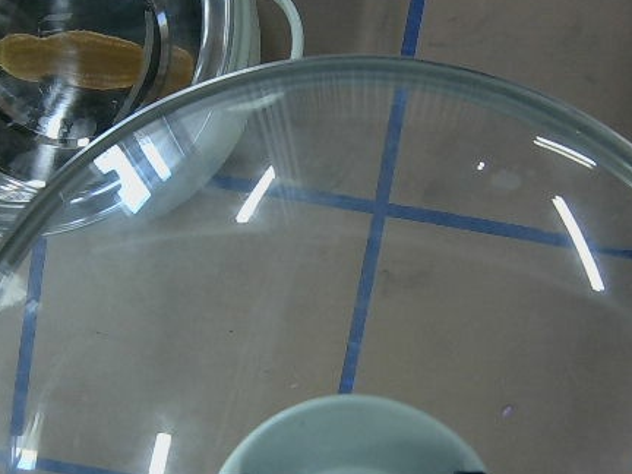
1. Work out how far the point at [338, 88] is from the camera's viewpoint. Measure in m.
The camera is 0.200 m from the point at [338, 88].
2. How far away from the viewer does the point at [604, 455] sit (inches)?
It's about 19.5 in away.
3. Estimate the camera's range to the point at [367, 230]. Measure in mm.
About 470 mm from the camera.
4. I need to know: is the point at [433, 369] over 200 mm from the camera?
yes
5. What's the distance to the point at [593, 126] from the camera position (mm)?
Roughly 184 mm from the viewpoint.
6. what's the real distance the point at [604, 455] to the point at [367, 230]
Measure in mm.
Best guess: 243 mm.
